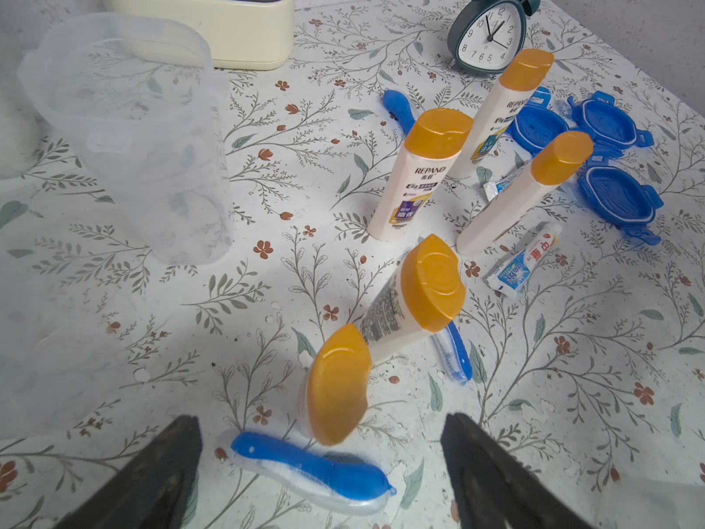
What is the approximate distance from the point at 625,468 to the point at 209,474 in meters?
0.304

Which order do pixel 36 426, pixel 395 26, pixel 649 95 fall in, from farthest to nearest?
pixel 649 95 > pixel 395 26 > pixel 36 426

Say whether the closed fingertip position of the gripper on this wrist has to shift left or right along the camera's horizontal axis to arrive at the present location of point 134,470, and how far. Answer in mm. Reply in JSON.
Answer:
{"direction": "left", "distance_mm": 36}

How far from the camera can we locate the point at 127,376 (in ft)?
0.627

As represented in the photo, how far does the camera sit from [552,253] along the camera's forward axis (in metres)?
0.312

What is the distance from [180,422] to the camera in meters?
0.071

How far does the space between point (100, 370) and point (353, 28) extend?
47.5cm

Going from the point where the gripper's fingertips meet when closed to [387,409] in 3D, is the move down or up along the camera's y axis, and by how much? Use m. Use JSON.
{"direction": "down", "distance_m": 0.049}

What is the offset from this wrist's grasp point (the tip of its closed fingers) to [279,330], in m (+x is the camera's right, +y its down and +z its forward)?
(-0.050, -0.002, 0.130)

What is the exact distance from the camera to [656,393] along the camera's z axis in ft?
0.880

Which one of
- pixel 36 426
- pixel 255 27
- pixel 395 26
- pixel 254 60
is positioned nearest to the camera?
pixel 36 426

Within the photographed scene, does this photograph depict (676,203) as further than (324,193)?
Yes

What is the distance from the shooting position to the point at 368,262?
265 mm

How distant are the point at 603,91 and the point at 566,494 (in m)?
0.516

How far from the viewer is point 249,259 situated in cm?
24.4

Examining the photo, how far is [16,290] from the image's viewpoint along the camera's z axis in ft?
0.646

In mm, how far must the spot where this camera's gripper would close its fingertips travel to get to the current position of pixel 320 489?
122

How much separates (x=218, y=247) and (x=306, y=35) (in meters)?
0.325

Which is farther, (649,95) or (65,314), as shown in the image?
(649,95)

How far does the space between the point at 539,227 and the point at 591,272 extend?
2.41 inches

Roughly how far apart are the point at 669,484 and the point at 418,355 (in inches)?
7.89

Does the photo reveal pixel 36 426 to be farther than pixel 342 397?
Yes

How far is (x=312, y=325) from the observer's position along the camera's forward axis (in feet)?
0.760

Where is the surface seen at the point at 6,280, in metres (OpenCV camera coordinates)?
(-0.256, 0.011, 0.198)

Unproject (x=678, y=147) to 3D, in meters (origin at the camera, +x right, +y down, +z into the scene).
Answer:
(0.440, -0.149, 0.437)

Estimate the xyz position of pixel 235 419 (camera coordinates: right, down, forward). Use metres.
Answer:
(-0.080, 0.098, 0.195)

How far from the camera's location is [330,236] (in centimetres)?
26.8
